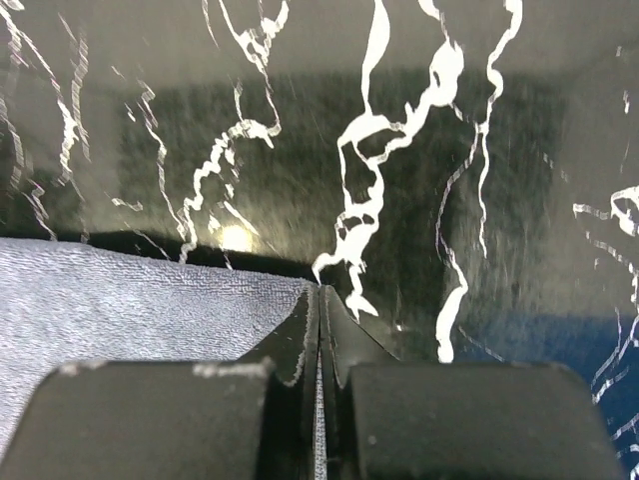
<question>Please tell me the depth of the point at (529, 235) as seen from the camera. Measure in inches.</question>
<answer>5.9</answer>
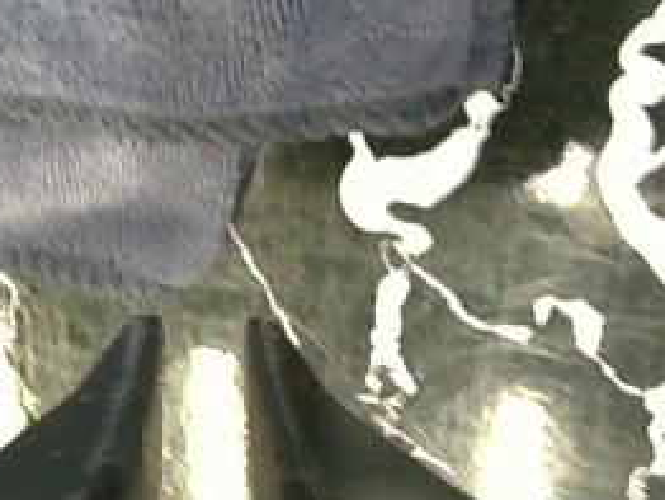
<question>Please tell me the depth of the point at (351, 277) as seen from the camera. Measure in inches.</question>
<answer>6.9</answer>
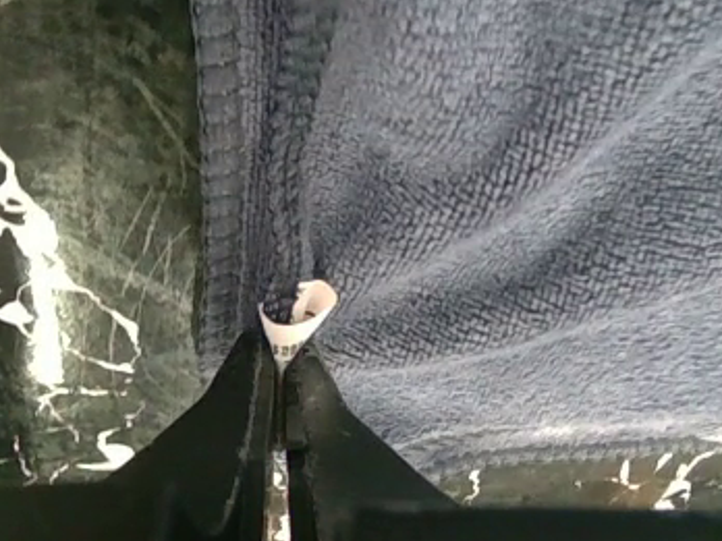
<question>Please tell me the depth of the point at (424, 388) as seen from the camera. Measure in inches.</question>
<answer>7.0</answer>
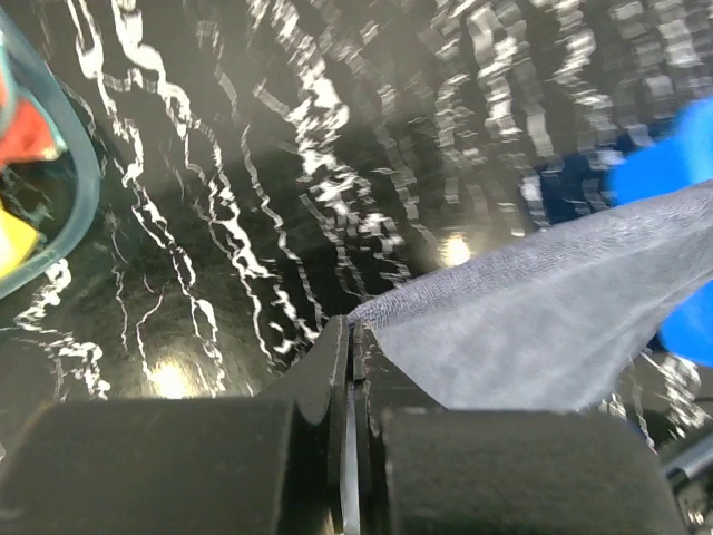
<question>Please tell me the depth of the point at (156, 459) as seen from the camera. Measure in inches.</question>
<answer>1.2</answer>
